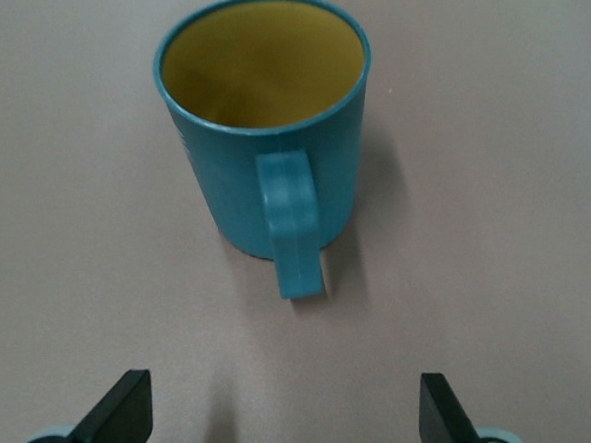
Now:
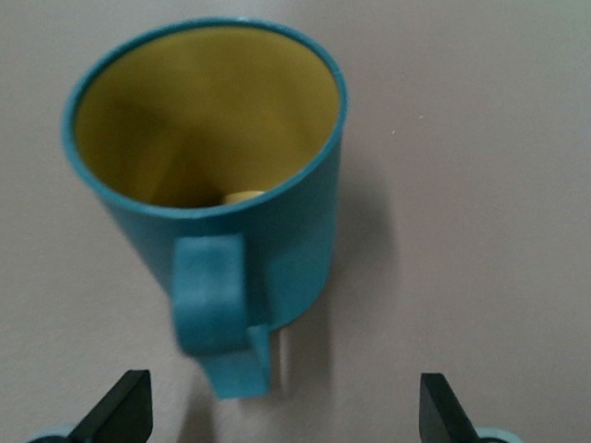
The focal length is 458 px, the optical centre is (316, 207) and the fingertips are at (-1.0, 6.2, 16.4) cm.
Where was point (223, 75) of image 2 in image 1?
[260, 42]
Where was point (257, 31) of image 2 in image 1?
[288, 2]
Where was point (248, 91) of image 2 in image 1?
[280, 54]
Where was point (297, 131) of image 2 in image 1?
[320, 85]
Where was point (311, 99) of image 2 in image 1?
[335, 53]
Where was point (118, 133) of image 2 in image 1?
[186, 91]
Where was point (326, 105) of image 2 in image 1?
[350, 58]
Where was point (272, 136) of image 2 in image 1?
[298, 92]
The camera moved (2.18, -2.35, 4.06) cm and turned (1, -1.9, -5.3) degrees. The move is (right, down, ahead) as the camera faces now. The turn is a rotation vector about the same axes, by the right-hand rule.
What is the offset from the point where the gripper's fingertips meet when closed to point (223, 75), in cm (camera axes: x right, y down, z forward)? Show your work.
In image 1: (260, 42)
Lens distortion: small
Without the rotation = (260, 42) rotated by (-1, 1.9, 5.3) degrees = (291, 48)
Disparity in x = 291 - 223 = 68 px
Pixels from centre = 291 - 316 = -25 px
Depth = (focal length * move right - pixels from centre * move ahead) / disparity = (458 * 2.18 - (-25) * 4.06) / 68 = (998.44 - (-101.5)) / 68 = 1099.94 / 68 = 16.2 cm
Right of the camera = (x - centre x) * depth / focal length = (223 - 316) * 16.2 / 458 = -3.3 cm
Down from the camera = (y - centre y) * depth / focal length = (75 - 207) * 16.2 / 458 = -4.7 cm
From the fingertips = (right, down, depth) - fingertips = (-3.3, -4.7, 16.2) - (-1.0, 6.2, 16.4) = (-2.3, -10.9, -0.2) cm
Between the fingers? no
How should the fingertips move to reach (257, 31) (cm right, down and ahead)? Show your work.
In image 1: (288, 2)
Lens distortion: small
Without the rotation = (288, 2) rotated by (-1, 1.9, 5.3) degrees = (322, 11)
Disparity in x = 322 - 257 = 65 px
Pixels from centre = 322 - 316 = 6 px
Depth = (focal length * move right - pixels from centre * move ahead) / disparity = (458 * 2.18 - 6 * 4.06) / 65 = (998.44 - 24.36) / 65 = 974.08 / 65 = 15.0 cm
Right of the camera = (x - centre x) * depth / focal length = (257 - 316) * 15.0 / 458 = -1.9 cm
Down from the camera = (y - centre y) * depth / focal length = (31 - 207) * 15.0 / 458 = -5.8 cm
From the fingertips = (right, down, depth) - fingertips = (-1.9, -5.8, 15.0) - (-1.0, 6.2, 16.4) = (-0.9, -12.0, -1.4) cm
Between the fingers? no
